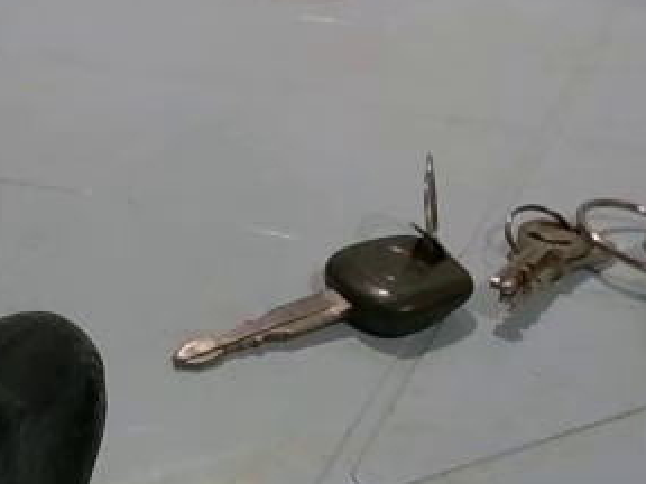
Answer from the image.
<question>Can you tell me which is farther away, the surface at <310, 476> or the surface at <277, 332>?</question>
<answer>surface at <277, 332></answer>
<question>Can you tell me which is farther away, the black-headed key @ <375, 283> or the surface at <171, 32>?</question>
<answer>surface at <171, 32></answer>
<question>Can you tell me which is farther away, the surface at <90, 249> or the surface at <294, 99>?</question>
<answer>surface at <294, 99></answer>
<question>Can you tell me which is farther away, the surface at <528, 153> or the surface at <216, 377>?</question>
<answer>surface at <528, 153></answer>
